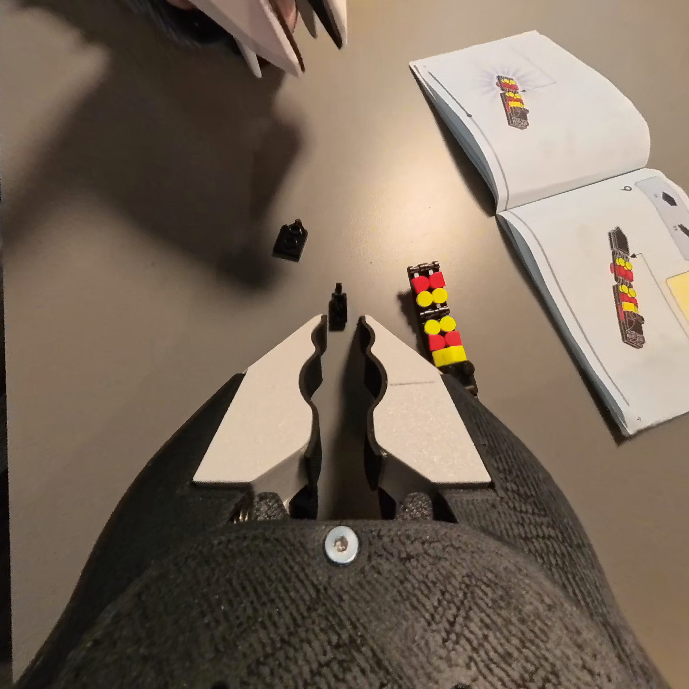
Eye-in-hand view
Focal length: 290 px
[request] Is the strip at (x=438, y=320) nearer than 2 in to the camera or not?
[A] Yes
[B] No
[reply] B
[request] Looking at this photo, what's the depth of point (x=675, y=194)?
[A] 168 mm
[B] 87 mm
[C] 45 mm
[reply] A
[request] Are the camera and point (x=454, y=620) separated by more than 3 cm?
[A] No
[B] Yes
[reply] B
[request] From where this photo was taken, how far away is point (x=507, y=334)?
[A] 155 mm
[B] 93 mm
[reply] A
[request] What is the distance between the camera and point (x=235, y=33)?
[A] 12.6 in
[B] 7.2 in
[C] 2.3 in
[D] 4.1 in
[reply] D
